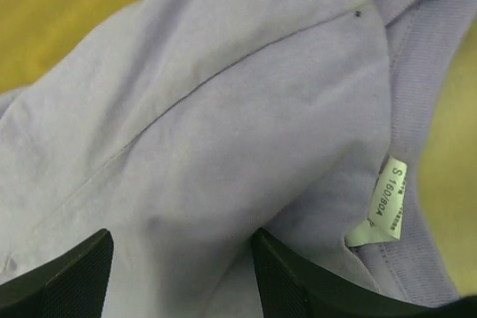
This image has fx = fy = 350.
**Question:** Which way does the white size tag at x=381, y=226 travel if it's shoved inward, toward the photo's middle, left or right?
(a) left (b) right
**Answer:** a

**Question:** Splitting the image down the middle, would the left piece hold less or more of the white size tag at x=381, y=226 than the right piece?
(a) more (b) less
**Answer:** b

